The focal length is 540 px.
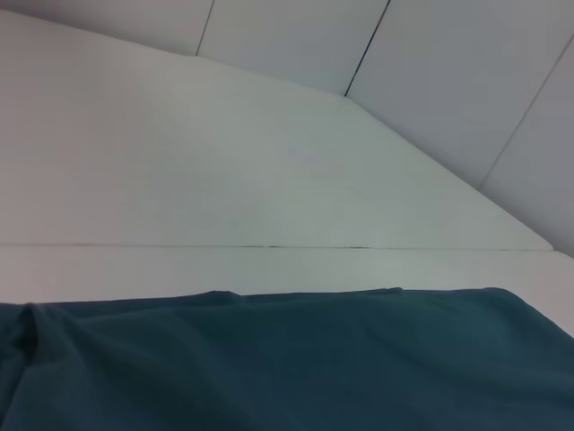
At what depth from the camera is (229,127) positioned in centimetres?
74.9

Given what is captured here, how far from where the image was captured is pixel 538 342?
51.5 centimetres

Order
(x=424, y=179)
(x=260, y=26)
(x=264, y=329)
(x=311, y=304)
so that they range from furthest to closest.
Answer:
(x=260, y=26)
(x=424, y=179)
(x=311, y=304)
(x=264, y=329)

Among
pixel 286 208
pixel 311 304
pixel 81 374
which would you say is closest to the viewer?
pixel 81 374

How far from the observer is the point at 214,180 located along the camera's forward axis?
1.900ft

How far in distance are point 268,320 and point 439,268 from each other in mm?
297

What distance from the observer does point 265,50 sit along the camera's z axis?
1076 mm

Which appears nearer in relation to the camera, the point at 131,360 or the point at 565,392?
the point at 131,360

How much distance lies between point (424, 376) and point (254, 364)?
0.469ft

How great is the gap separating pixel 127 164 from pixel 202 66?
49.1 cm

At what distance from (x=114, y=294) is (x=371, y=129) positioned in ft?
2.620

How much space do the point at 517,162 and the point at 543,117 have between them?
8.5 centimetres

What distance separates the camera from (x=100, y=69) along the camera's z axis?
2.441ft

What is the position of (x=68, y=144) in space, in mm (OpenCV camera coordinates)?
(-201, -71, 521)

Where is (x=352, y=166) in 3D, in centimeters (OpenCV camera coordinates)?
(10.8, -7.9, 81.8)

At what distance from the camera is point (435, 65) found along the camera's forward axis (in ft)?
3.544

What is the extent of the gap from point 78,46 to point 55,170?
0.395 m

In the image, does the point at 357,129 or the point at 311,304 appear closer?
the point at 311,304

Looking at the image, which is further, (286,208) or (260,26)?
(260,26)

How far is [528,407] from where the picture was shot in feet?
1.384

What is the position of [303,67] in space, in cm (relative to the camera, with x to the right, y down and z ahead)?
(4.7, -31.7, 114.4)

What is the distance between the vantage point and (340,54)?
117.3 centimetres

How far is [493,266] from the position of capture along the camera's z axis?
2.244ft
